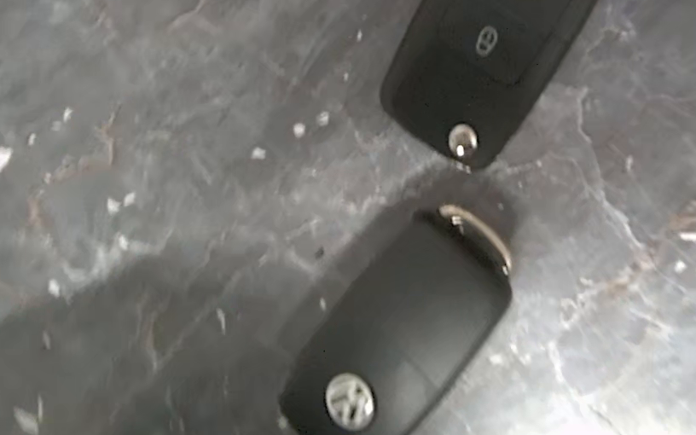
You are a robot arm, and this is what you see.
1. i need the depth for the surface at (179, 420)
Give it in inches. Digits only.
7.4
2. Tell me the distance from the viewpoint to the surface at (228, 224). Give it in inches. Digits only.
6.7
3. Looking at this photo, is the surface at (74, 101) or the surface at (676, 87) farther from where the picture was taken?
surface at (74, 101)
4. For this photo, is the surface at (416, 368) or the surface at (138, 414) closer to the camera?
surface at (416, 368)
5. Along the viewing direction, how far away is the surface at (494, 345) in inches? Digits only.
5.9
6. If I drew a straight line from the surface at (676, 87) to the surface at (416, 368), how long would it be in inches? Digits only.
3.5
